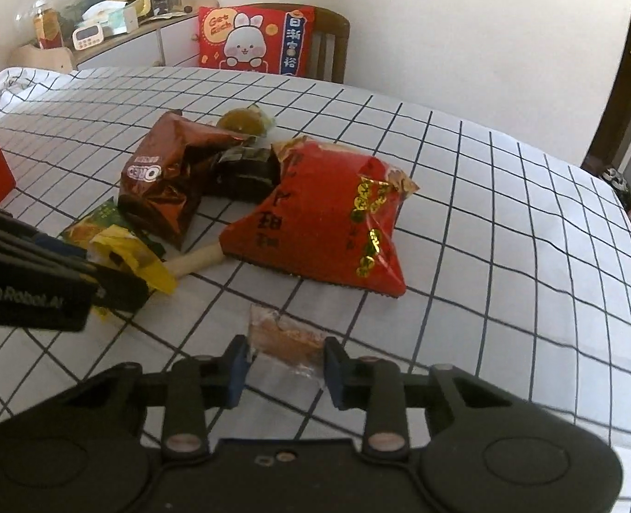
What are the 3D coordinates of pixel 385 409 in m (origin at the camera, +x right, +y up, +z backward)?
(0.016, -0.033, -0.068)

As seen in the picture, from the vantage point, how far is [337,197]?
0.167m

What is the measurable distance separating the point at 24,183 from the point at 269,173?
27.6 centimetres

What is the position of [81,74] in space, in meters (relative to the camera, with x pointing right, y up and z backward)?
(-0.449, 0.364, -0.488)

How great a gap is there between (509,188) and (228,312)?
0.264m

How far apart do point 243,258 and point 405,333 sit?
0.100 metres

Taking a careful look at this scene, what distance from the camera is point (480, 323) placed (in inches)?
7.24

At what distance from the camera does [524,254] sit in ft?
0.733

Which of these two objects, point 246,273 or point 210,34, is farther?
point 210,34

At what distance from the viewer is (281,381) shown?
0.517 feet

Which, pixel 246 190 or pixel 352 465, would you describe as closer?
pixel 352 465

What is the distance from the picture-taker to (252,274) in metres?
0.200

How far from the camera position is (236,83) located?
0.403 meters

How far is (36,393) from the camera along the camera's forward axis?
0.133m

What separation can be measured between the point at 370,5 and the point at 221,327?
38.20 inches

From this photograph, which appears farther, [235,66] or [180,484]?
[235,66]

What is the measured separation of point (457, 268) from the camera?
21.1 centimetres

